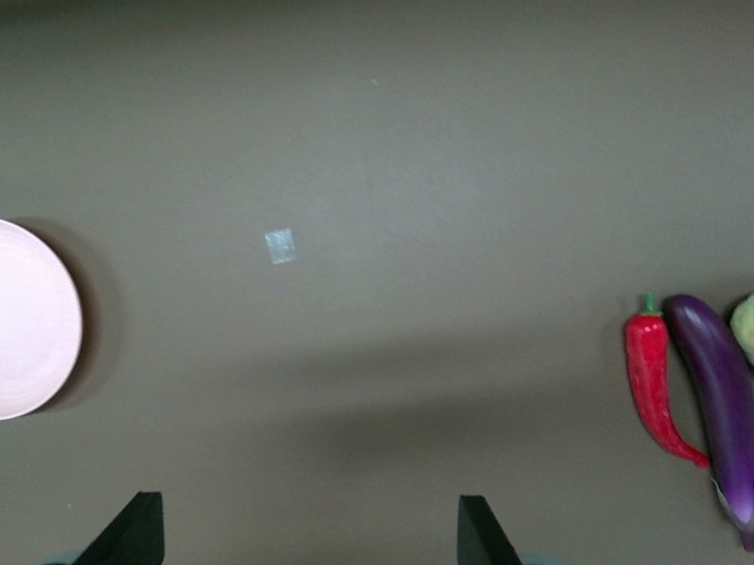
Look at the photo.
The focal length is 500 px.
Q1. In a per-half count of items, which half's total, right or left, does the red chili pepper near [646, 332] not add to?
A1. Left.

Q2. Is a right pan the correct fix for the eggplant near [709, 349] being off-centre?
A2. Yes.

